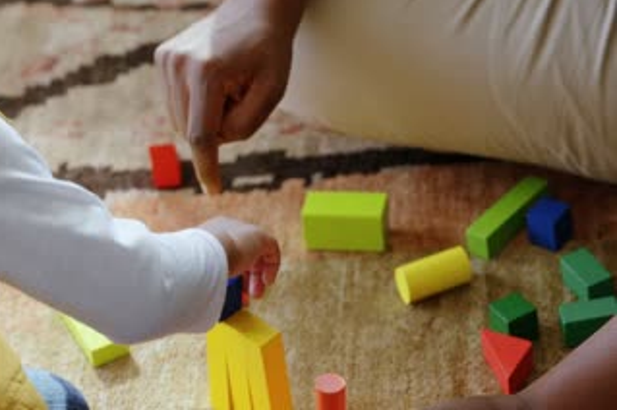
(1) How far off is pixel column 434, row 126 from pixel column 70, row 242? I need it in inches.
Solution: Around 15.4 in.
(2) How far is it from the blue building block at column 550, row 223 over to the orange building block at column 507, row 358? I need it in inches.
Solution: Somewhere around 4.9 in.
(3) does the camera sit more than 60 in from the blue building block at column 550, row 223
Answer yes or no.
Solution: no
